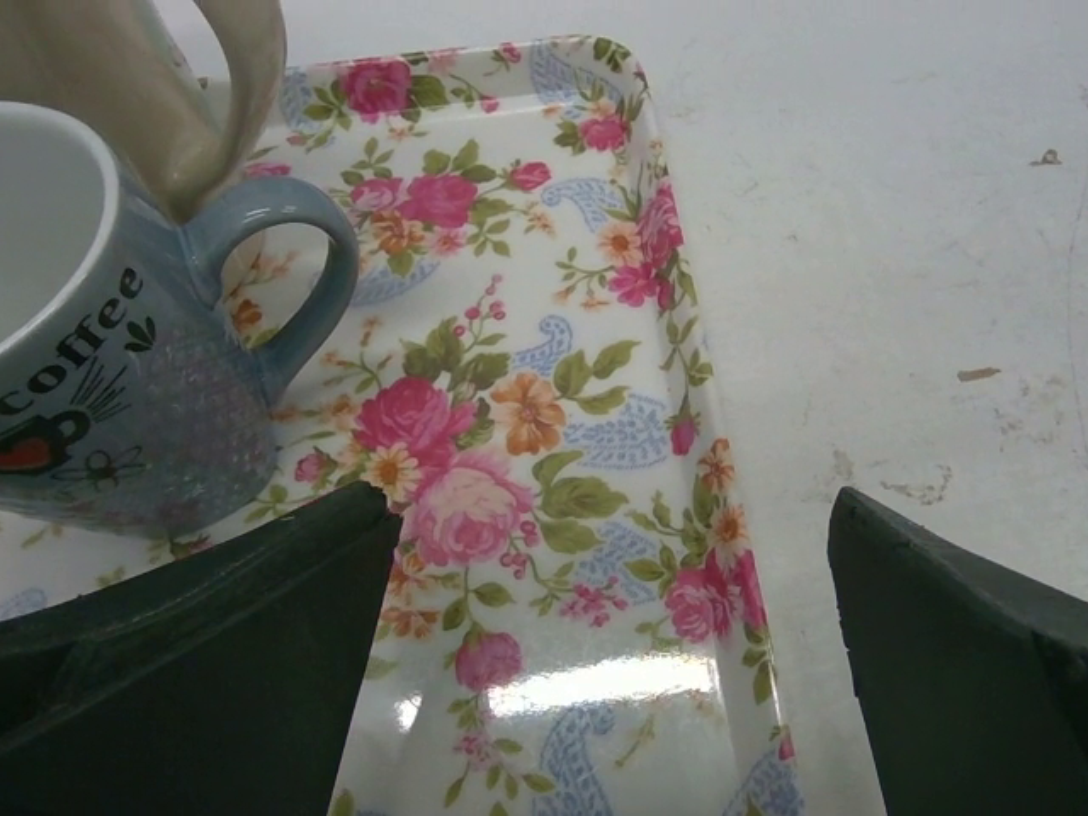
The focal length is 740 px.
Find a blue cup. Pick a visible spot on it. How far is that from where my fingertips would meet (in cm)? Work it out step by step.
Where the fingertips would meet: at (603, 500), depth ≈ 14.9 cm
Blue cup: at (94, 395), depth ≈ 12.8 cm
Ahead = object depth - fingertip depth = 12.8 - 14.9 = -2.1 cm
Right of the fingertips ≈ -8.9 cm
Down from the fingertips ≈ -2.1 cm
Total distance = √(ahead² + right² + down²) = √((-2.1)² + (-8.9)² + (-2.1)²) = 9.4 cm
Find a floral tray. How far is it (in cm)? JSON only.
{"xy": [504, 391], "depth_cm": 20.9}
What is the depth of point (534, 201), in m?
0.240
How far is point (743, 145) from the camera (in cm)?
25.3
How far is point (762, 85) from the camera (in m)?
0.266
